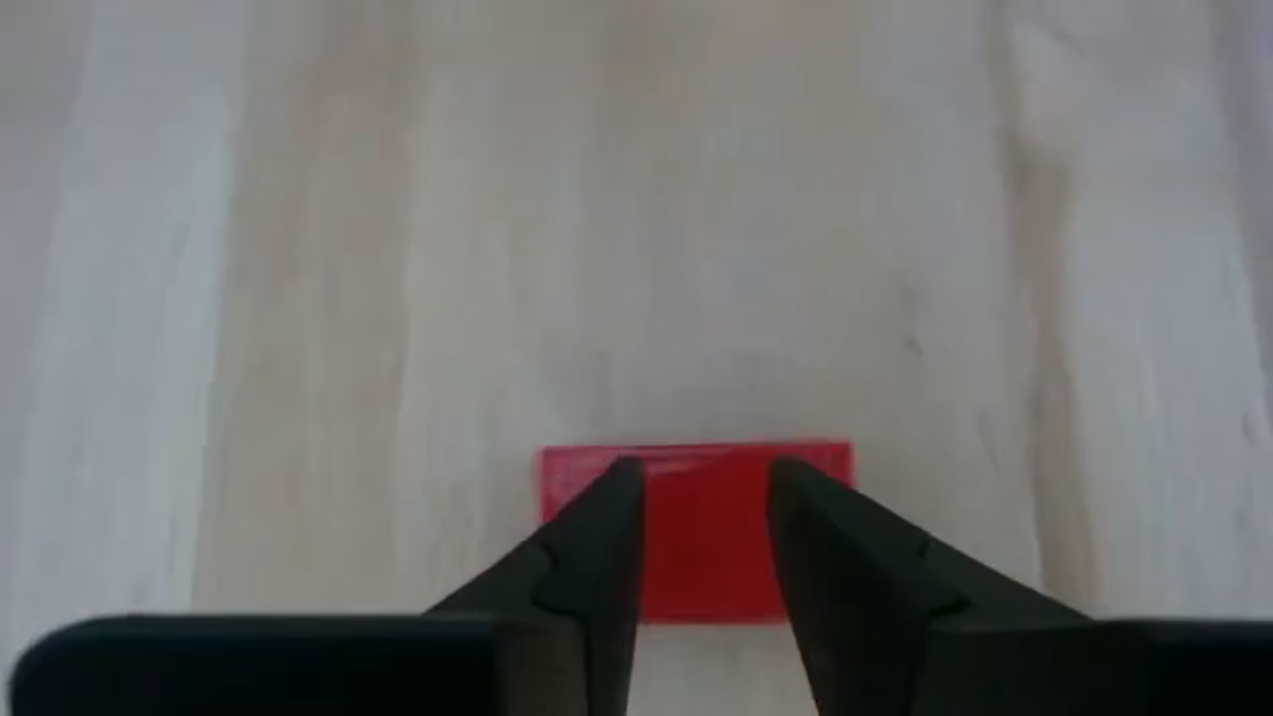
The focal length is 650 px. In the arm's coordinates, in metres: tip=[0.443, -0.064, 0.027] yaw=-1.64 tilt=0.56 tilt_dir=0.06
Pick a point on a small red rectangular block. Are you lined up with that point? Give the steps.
Small red rectangular block: pixel (701, 541)
Spot straight below the gripper: (701, 480)
Gap right in the picture ≈ 0.000 m
Gap up in the picture ≈ -0.011 m
Picture right, in the arm's axes = (cos(yaw), sin(yaw)) = (cos(-1.64), sin(-1.64)) = (-0.069, -0.998)
Picture up, in the arm's axes = (-sin(yaw), cos(yaw)) = (0.998, -0.069)
Move = gap right * picture right + gap up * picture up = 0.000 * (-0.069, -0.998) + (-0.011) * (0.998, -0.069) = (-0.011, 0.001) m
Target = tip + move = (0.443, -0.064) + (-0.011, 0.001) = (0.432, -0.063) m
Distance to move = sqrt((-0.011)^2 + 0.001^2) = 0.011 m
Lined up (within 0.02 m)? 0.011 < 0.02, so yes
